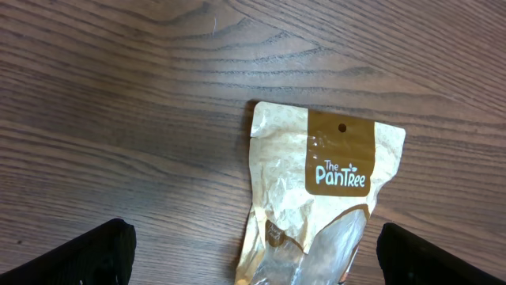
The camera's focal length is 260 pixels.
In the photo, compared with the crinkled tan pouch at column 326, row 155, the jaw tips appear lower.
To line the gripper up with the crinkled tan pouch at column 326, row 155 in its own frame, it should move 0.057 meters right and 0.025 meters down.
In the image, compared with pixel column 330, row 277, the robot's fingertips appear higher.
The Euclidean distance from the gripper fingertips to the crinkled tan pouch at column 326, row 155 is 0.122 meters.
